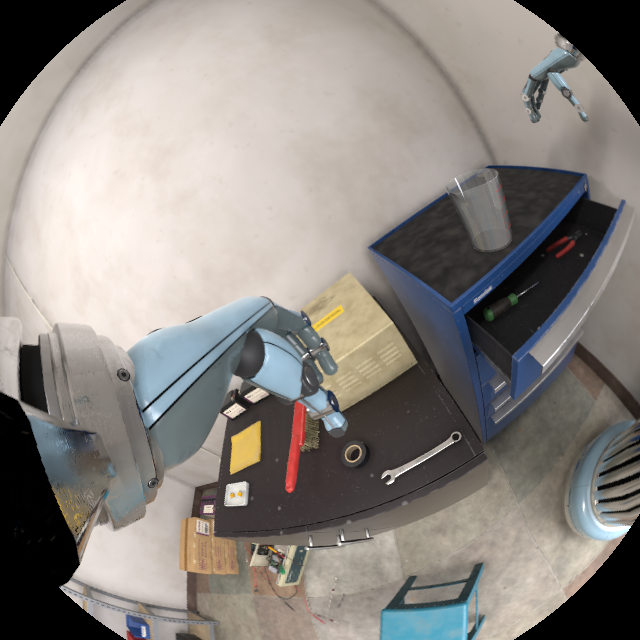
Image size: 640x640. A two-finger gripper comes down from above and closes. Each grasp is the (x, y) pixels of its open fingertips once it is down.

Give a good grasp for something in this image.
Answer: [[347, 470], [365, 439]]

